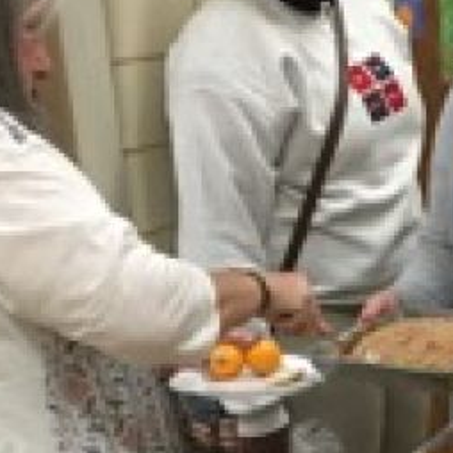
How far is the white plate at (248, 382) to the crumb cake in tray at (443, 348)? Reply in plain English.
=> roughly 0.39 m
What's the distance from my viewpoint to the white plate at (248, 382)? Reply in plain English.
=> It's about 2.53 m away.
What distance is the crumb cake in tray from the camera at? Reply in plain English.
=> Estimated at 2.25 m.
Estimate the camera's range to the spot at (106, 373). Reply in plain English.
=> Approximately 2.32 m.
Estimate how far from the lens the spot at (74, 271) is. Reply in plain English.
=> That's 2.08 m.
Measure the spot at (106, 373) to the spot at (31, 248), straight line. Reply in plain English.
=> Best guess: 0.32 m.
